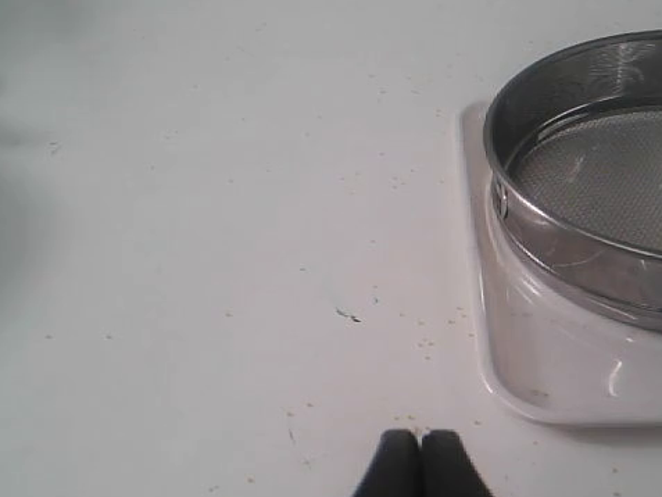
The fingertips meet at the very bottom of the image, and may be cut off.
Does the end effector need a leftward or rightward shift to align with the white tray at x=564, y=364?
Answer:
right
What depth does the camera see the white tray at? [millimetres] A rough figure will do. Just the number.
Answer:
299
